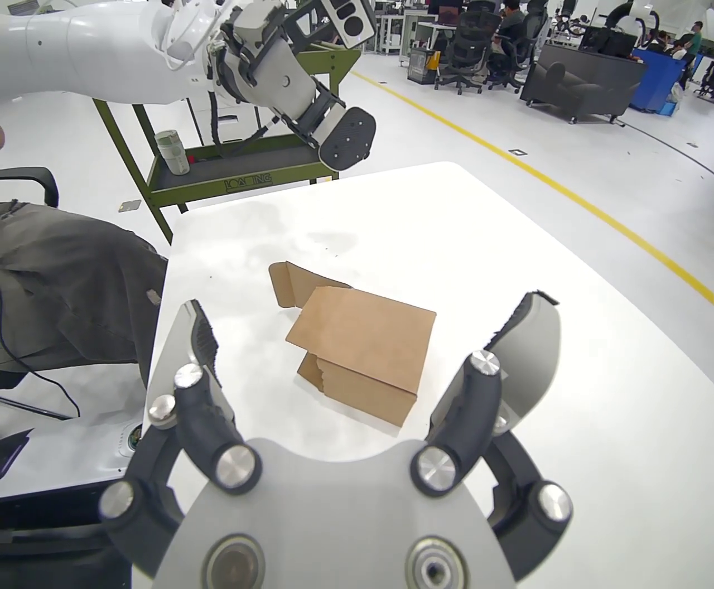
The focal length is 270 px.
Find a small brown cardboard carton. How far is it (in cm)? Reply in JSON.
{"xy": [365, 344], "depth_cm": 22.2}
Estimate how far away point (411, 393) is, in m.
0.20
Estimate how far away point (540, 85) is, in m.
2.90
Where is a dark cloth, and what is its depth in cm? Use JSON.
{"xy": [80, 285], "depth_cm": 43.4}
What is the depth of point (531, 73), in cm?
295.0
